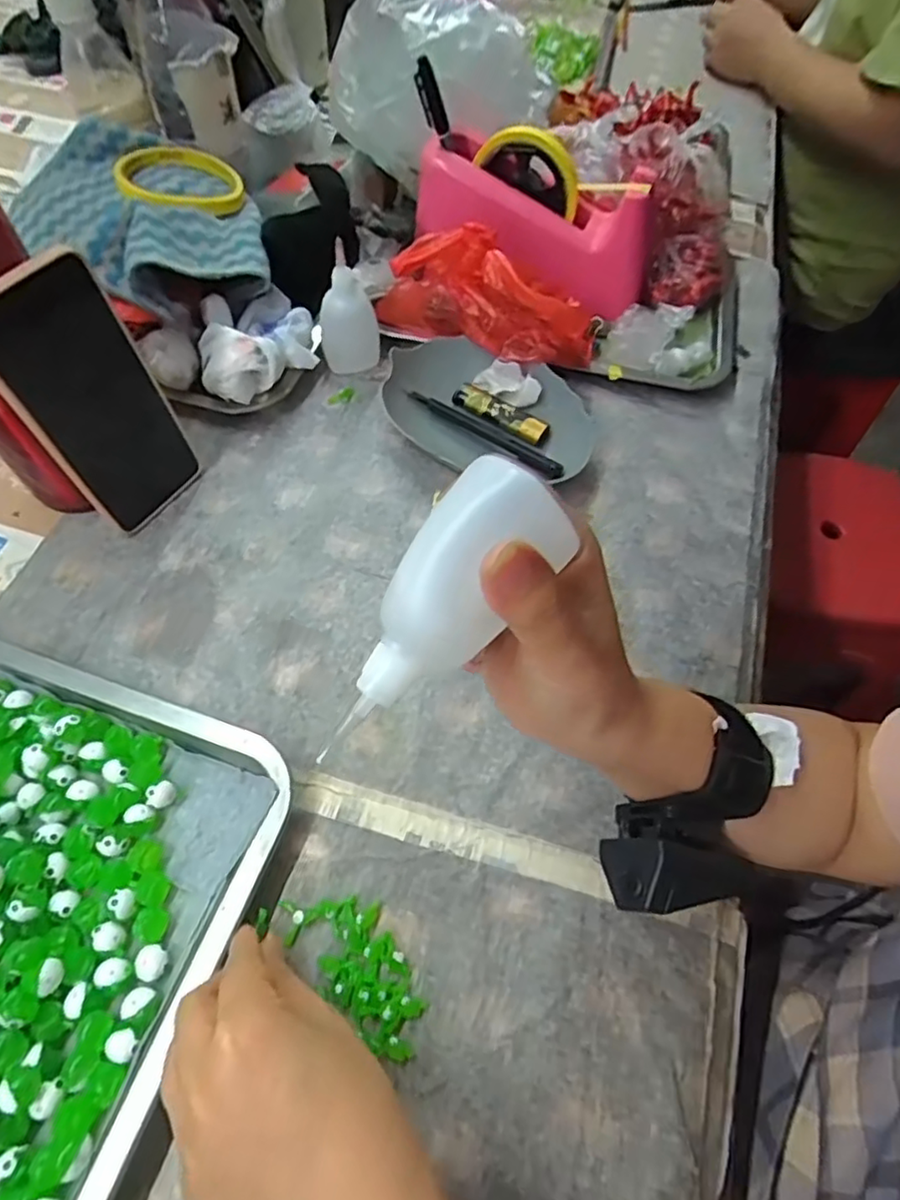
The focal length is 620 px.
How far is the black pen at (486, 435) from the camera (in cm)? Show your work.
Edges: (411, 391), (563, 475)
Physical size parallel to the image plane ≈ 13.1 cm
Size in pixels = √((563 − 411)² + (475 − 391)²) = 174 px
Distance from the camera = focal length × physical size / size in pixels = 620 × 13.1 / 174 = 46.7 cm
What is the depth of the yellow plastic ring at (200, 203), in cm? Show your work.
Edges: (113, 167), (246, 193)
Physical size parallel to the image plane ≈ 10.7 cm
Size in pixels = √((246 − 113)² + (193 − 167)²) = 136 px
Distance from the camera = focal length × physical size / size in pixels = 620 × 10.7 / 136 = 48.8 cm
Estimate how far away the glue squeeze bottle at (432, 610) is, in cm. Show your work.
Edges: (315, 761), (566, 511)
Physical size parallel to the image plane ≈ 10.5 cm
Size in pixels = √((566 − 315)² + (761 − 511)²) = 354 px
Distance from the camera = focal length × physical size / size in pixels = 620 × 10.5 / 354 = 18.4 cm
